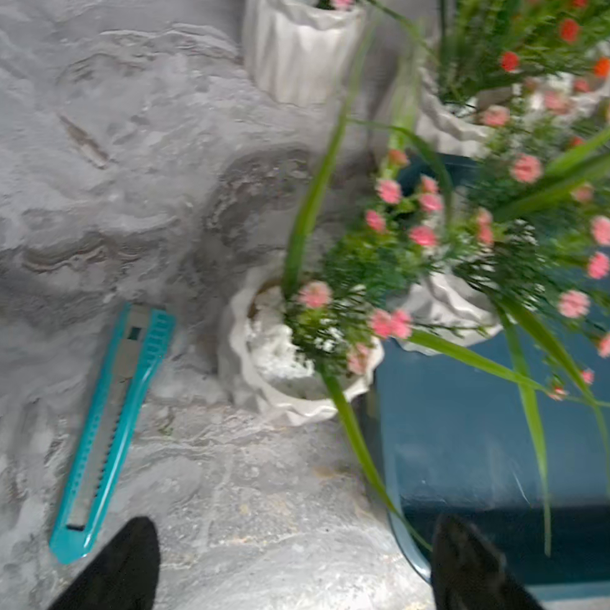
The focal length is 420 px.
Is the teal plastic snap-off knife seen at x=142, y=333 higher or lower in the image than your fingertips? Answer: The teal plastic snap-off knife seen at x=142, y=333 is higher in the image.
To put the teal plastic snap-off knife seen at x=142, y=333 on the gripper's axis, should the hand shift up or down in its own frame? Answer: To aim directly at the teal plastic snap-off knife seen at x=142, y=333, the end effector must shift, in its own frame, down.
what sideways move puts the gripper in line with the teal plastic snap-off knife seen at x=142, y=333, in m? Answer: I'd say 0.098 m left.
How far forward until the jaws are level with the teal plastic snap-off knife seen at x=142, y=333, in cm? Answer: Looks like 16.7 cm.
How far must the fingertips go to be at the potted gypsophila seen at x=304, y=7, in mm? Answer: The fingertips are 296 mm from the potted gypsophila seen at x=304, y=7.
